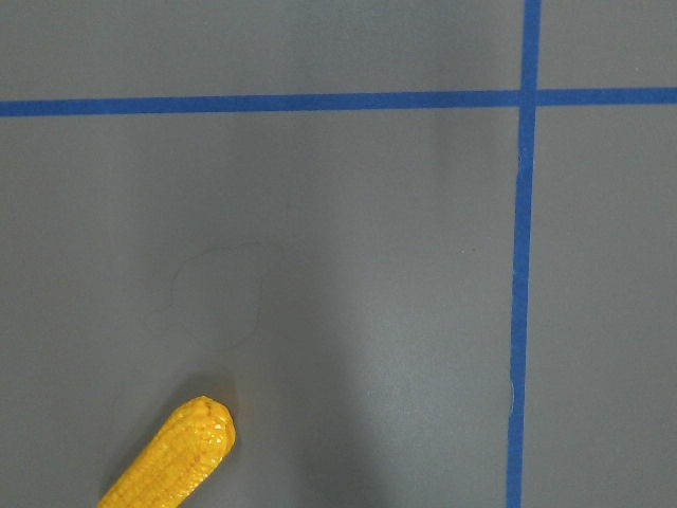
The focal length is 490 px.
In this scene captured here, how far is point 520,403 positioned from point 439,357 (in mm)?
62

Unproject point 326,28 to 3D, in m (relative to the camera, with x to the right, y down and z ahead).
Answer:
(-0.008, -0.140, 0.304)

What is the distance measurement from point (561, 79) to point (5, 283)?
0.39m

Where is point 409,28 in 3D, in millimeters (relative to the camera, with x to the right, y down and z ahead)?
(44, -138, 301)

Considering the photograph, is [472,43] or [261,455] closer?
[472,43]

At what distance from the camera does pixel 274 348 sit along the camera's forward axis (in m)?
0.33

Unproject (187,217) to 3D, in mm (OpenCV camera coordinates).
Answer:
(-100, -23, 325)

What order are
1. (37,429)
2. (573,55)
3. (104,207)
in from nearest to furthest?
(573,55) → (104,207) → (37,429)

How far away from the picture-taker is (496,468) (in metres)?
0.33

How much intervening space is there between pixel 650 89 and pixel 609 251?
10.1cm

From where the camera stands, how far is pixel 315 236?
320 millimetres

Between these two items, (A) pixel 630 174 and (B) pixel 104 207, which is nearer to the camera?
(A) pixel 630 174

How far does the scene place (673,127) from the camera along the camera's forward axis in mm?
298

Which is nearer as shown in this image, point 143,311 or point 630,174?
point 630,174

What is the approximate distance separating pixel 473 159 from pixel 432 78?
0.06m

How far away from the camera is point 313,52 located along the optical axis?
1.006 feet

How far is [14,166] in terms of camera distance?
1.078 feet

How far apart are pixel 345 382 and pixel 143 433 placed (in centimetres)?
14.9

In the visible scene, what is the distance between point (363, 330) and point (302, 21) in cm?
20.1

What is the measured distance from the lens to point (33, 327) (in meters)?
0.34

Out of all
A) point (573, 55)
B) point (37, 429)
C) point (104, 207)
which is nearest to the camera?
point (573, 55)

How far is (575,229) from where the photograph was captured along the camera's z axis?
30.9cm

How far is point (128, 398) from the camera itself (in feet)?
1.12
